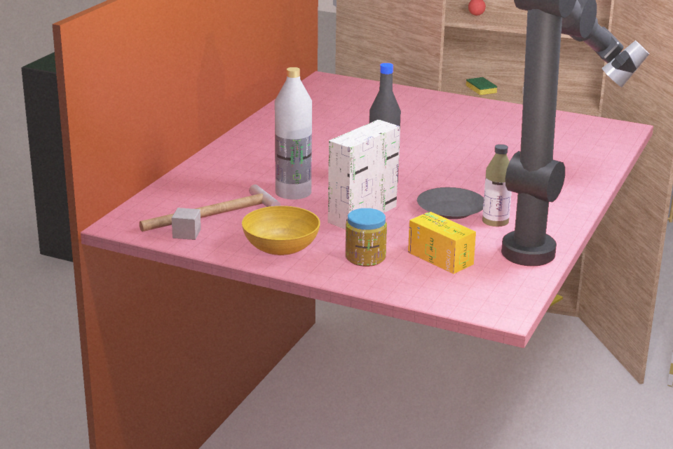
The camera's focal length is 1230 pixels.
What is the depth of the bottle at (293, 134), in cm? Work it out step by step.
True size: about 31.7 cm
Opposite edges: (293, 67), (293, 198)
Size in pixels = 198 - 67 = 131 px
Depth = focal length * true size / size in pixels = 1230 * 31.7 / 131 = 297.6 cm
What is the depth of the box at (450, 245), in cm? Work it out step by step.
True size: about 15.3 cm
Opposite edges: (409, 228), (474, 256)
Size in pixels = sqrt((474 - 409)^2 + (256 - 228)^2) = 71 px
Depth = focal length * true size / size in pixels = 1230 * 15.3 / 71 = 265.1 cm
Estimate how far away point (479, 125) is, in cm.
340.5
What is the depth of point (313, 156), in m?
3.190
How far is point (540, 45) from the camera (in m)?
2.445
